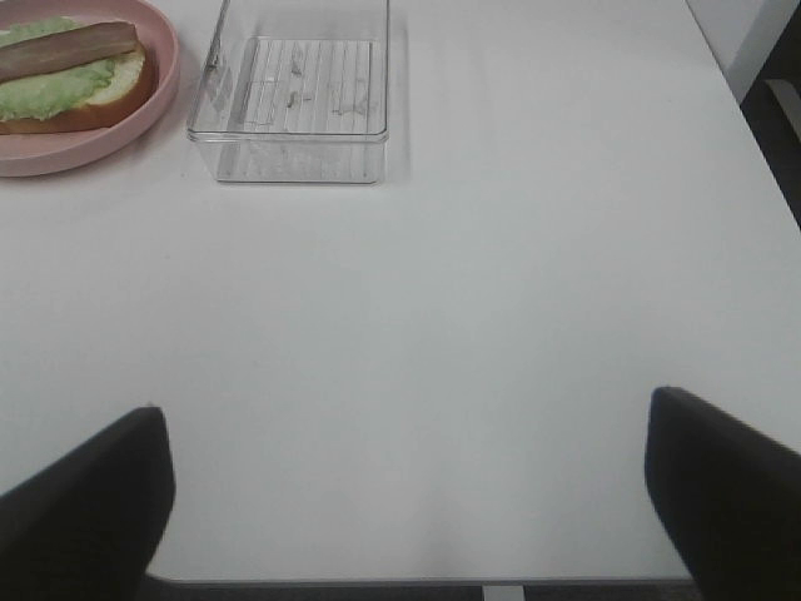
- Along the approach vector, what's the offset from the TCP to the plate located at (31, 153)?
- 35.8 cm.
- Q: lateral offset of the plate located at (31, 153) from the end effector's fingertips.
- 25.6 cm left to line up with the plate located at (31, 153).
